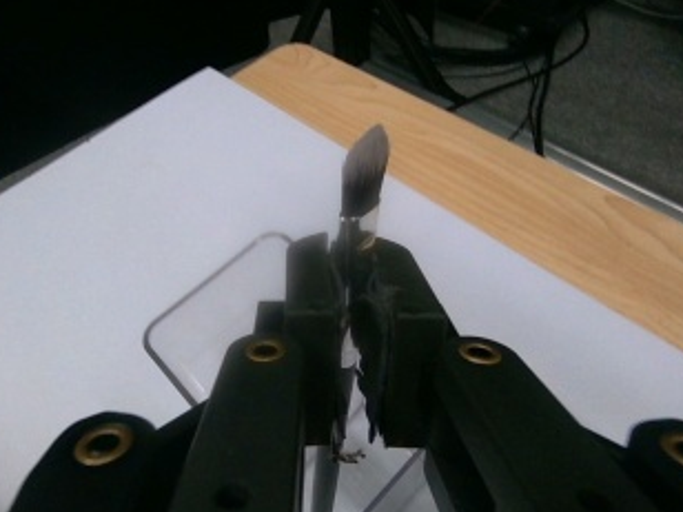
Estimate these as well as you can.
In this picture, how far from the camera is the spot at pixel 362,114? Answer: 39.7 cm.
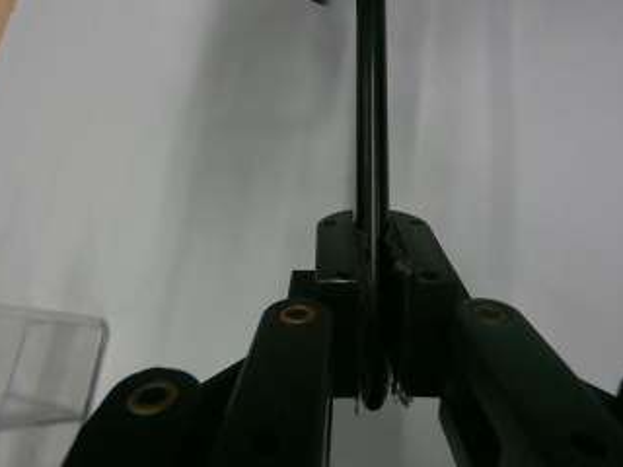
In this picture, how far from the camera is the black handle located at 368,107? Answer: 8.8 cm.
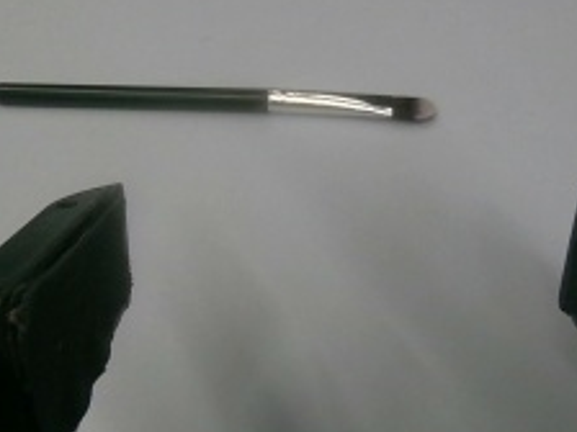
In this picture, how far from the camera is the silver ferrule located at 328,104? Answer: 18.5 cm.
